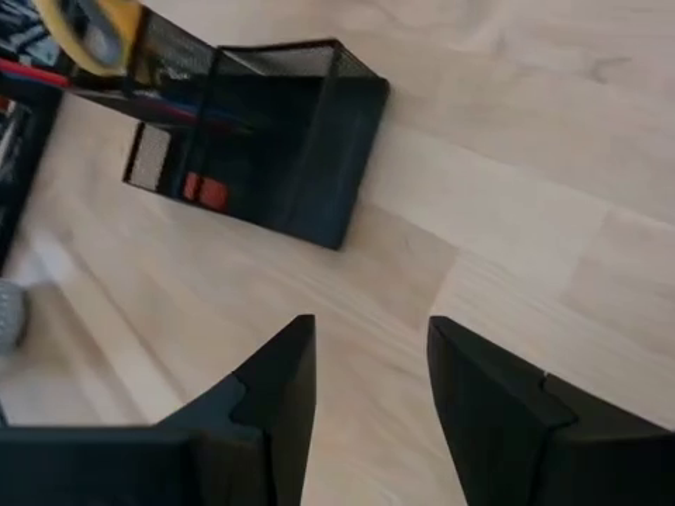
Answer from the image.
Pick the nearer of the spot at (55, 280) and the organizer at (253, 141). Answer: The organizer at (253, 141)
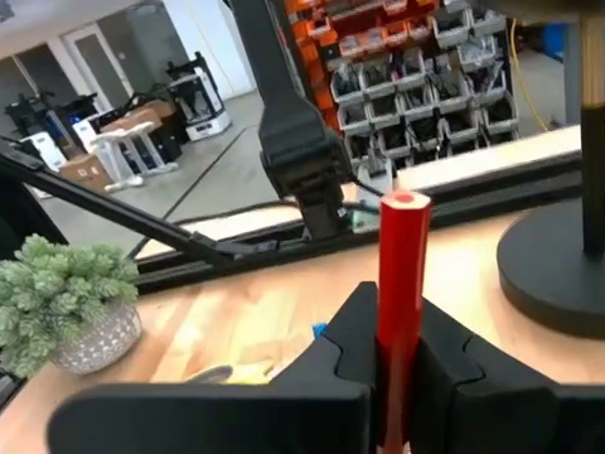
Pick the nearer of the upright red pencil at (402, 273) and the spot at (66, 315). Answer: The upright red pencil at (402, 273)
